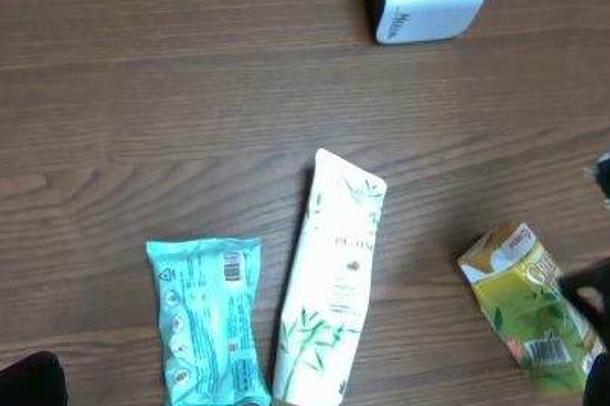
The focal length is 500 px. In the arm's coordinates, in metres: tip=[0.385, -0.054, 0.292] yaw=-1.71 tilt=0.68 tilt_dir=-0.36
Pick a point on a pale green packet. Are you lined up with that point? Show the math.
Pale green packet: at (208, 270)
Where the gripper would land if it went straight down: (245, 329)
Offset right in the image ≈ -0.029 m
Offset up in the image ≈ 0.041 m
Image right, in the arm's axes = (cos(yaw), sin(yaw)) = (cos(-1.71), sin(-1.71)) = (-0.139, -0.990)
Image up, in the arm's axes = (-sin(yaw), cos(yaw)) = (0.990, -0.139)
Move = offset right × image right + offset up × image up = -0.029 × (-0.139, -0.990) + 0.041 × (0.990, -0.139) = (0.045, 0.023) m
Target = tip + move = (0.385, -0.054) + (0.045, 0.023) = (0.430, -0.031) m
Length of the move = √(0.045² + 0.023²) = 0.051 m
Lined up (within 0.02 m)? 0.051 ≥ 0.02, so no
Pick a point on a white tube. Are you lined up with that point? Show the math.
White tube: at (325, 301)
Where the gripper would land if it went straight down: (245, 329)
Offset right in the image ≈ 0.057 m
Offset up in the image ≈ 0.021 m
Image right, in the arm's axes = (cos(yaw), sin(yaw)) = (cos(-1.71), sin(-1.71)) = (-0.139, -0.990)
Image up, in the arm's axes = (-sin(yaw), cos(yaw)) = (0.990, -0.139)
Move = offset right × image right + offset up × image up = 0.057 × (-0.139, -0.990) + 0.021 × (0.990, -0.139) = (0.013, -0.059) m
Target = tip + move = (0.385, -0.054) + (0.013, -0.059) = (0.398, -0.113) m
Length of the move = √(0.013² + (-0.059)²) = 0.060 m
Lined up (within 0.02 m)? 0.060 ≥ 0.02, so no
